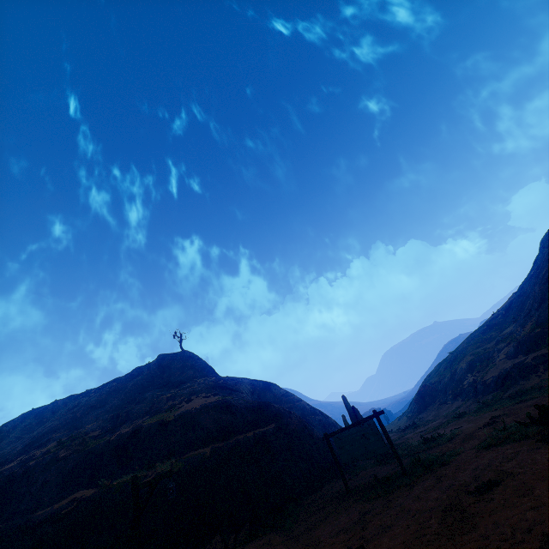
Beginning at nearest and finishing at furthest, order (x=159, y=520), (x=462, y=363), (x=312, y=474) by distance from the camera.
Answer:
(x=159, y=520) → (x=312, y=474) → (x=462, y=363)

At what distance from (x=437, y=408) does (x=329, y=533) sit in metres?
31.6

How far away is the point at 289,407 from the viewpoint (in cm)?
3612

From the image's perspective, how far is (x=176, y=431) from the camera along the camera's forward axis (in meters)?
16.9

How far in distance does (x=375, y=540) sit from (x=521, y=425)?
714cm

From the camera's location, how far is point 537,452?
680 cm

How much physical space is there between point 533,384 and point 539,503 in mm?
17595

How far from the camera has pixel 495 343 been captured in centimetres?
3155

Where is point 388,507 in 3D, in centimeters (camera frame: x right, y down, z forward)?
(312, 640, 754)

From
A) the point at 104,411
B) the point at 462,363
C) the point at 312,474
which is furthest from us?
the point at 462,363

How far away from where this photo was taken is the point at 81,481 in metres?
15.9

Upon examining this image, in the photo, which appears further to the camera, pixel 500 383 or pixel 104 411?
pixel 104 411

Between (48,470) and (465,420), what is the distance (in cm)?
2637

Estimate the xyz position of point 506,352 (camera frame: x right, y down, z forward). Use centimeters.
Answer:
(2137, 723, 2528)

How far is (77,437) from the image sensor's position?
23.4m

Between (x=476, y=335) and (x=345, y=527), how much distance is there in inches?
1758

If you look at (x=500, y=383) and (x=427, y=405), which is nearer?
(x=500, y=383)

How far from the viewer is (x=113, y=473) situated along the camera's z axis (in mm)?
15711

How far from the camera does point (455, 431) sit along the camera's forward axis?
45.7 ft

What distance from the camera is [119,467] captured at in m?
15.9

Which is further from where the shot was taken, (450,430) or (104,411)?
(104,411)

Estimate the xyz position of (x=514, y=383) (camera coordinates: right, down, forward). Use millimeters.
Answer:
(17360, 7857, 19875)

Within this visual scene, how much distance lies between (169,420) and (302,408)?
23259mm
